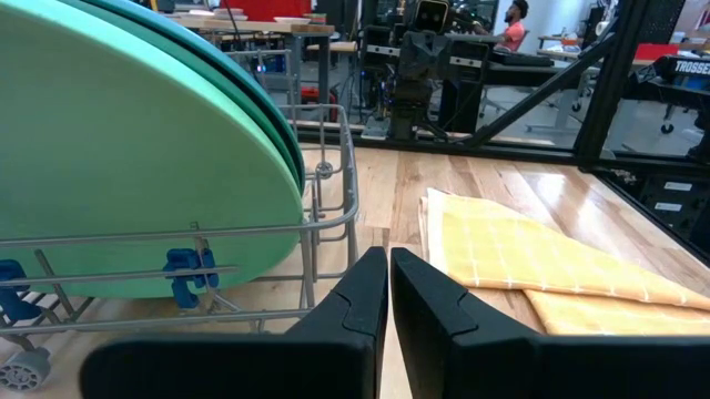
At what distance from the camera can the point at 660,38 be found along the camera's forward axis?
9.454ft

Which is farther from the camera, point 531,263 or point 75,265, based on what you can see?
point 531,263

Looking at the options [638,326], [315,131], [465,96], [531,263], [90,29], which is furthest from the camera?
[465,96]

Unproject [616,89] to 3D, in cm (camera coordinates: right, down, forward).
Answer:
(44.8, -19.8, 61.7)

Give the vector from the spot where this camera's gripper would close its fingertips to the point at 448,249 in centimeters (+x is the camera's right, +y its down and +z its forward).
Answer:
(9.1, 3.3, 29.0)

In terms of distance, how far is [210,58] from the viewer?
0.170 m

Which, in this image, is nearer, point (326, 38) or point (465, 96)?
point (465, 96)

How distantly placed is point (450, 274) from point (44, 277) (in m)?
0.314

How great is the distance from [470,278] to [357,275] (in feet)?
0.975

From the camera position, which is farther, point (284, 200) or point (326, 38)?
point (326, 38)

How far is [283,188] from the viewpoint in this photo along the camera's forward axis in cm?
18.4

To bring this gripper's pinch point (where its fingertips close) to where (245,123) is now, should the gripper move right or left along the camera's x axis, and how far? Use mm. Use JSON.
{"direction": "left", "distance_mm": 57}

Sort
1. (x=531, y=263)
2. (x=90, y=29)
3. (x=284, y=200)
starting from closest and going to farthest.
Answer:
(x=90, y=29) < (x=284, y=200) < (x=531, y=263)

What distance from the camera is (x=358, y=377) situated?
0.036 m

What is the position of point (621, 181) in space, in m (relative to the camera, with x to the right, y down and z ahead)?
(0.494, -0.041, 0.667)

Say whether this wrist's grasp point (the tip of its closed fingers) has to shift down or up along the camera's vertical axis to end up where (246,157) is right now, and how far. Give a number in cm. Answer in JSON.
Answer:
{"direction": "up", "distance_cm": 4.0}

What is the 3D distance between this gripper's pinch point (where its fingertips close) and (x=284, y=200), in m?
0.097

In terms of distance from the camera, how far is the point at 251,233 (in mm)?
196

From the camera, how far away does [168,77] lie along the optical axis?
0.402 ft

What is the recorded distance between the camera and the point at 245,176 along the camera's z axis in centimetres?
17.8

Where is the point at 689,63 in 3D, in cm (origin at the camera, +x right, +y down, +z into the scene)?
(71.3, -30.0, 76.6)

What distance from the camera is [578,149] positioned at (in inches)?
27.26

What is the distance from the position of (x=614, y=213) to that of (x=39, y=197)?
634 mm

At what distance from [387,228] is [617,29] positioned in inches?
20.64

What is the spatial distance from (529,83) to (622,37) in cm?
63.4

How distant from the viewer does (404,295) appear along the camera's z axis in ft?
0.295

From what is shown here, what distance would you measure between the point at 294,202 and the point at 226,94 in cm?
6.2
